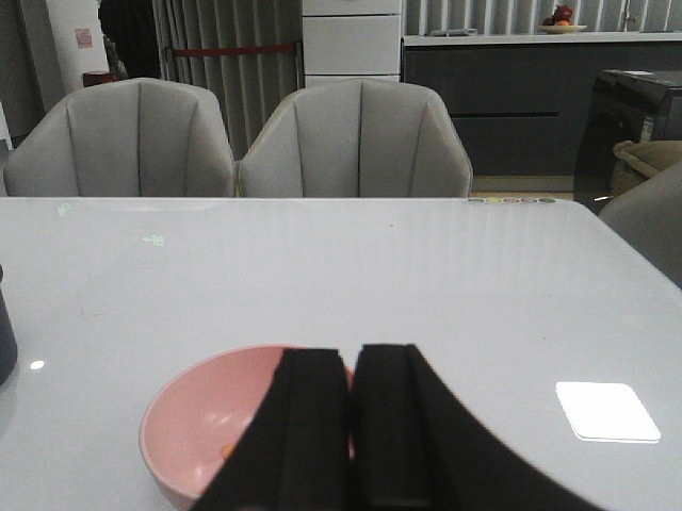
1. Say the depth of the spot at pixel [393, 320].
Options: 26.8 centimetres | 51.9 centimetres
51.9 centimetres
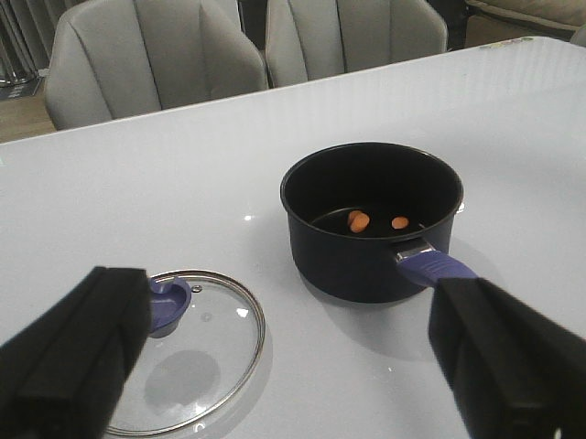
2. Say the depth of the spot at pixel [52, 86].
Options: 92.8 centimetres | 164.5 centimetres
92.8 centimetres
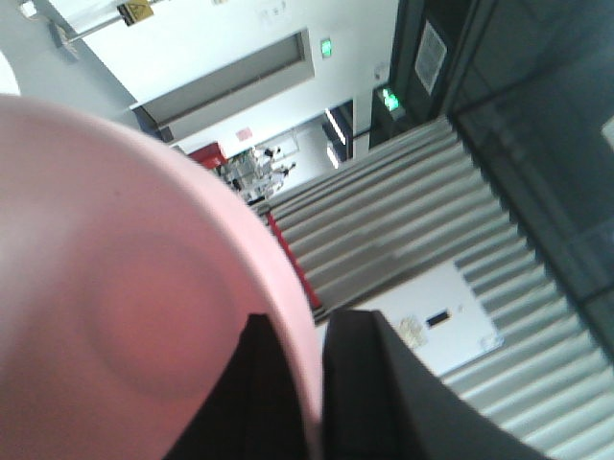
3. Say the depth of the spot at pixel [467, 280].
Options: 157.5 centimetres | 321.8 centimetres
321.8 centimetres
